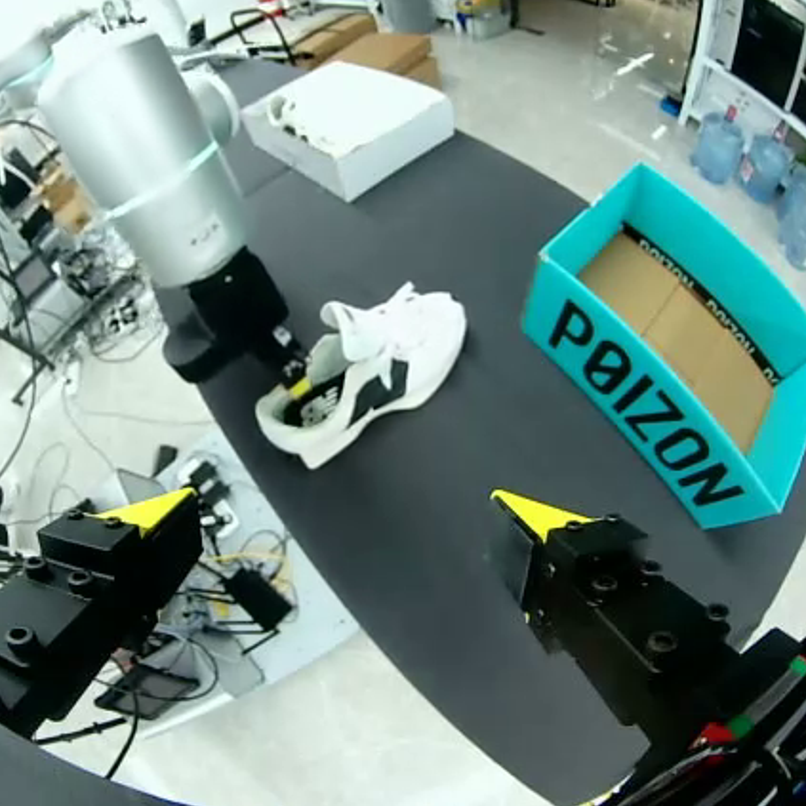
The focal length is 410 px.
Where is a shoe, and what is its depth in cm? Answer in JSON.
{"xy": [387, 355], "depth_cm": 45.3}
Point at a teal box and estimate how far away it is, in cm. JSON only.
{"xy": [616, 374], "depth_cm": 37.9}
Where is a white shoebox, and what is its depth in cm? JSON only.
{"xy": [357, 124], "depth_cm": 65.9}
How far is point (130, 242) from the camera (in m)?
0.251
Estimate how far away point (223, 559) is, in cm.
108.3
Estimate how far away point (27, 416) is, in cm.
171.4
